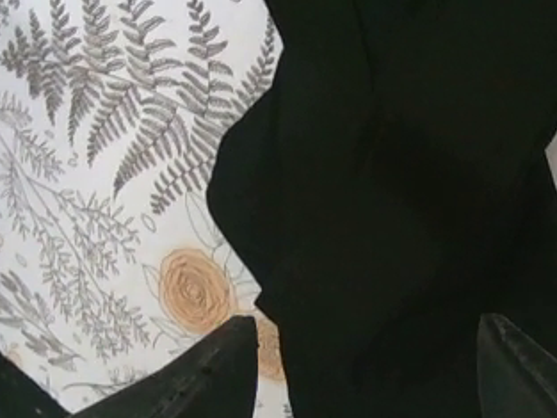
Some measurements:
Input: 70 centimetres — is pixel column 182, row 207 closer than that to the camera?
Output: Yes
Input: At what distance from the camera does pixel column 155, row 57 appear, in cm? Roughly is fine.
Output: Looks like 28 centimetres.
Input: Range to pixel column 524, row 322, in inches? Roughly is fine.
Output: Roughly 8 inches.
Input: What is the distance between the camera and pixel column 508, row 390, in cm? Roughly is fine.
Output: Looks like 11 centimetres.
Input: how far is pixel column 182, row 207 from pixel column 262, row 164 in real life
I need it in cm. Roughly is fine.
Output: Roughly 5 centimetres.
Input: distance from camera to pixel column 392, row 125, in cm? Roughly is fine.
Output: About 19 centimetres.
